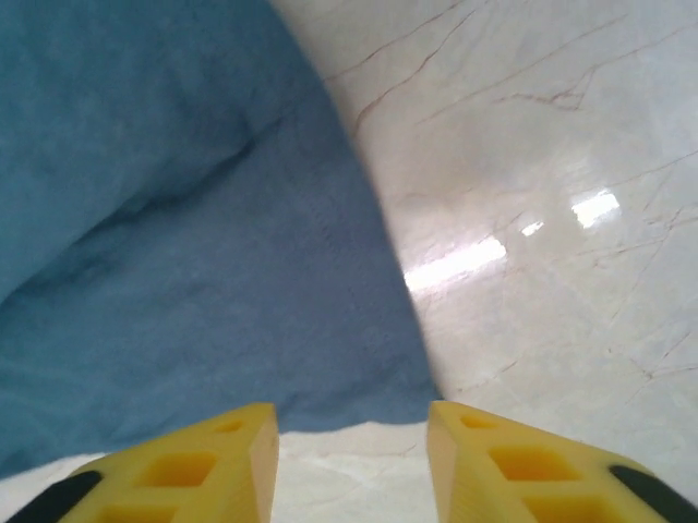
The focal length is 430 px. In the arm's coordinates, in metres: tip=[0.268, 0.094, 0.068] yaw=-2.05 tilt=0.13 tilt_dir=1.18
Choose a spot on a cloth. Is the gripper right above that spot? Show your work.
Cloth: pixel (200, 267)
Going straight down, the gripper lands at: (372, 288)
Offset right in the image ≈ -0.061 m
Offset up in the image ≈ 0.004 m
Image right, in the arm's axes = (cos(yaw), sin(yaw)) = (cos(-2.05), sin(-2.05)) = (-0.461, -0.887)
Image up, in the arm's axes = (-sin(yaw), cos(yaw)) = (0.887, -0.461)
Move = offset right × image right + offset up × image up = -0.061 × (-0.461, -0.887) + 0.004 × (0.887, -0.461) = (0.032, 0.052) m
Target = tip + move = (0.268, 0.094) + (0.032, 0.052) = (0.300, 0.146) m
Distance to move = √(0.032² + 0.052²) = 0.061 m
Lined up (within 0.02 m)? 0.061 ≥ 0.02, so no
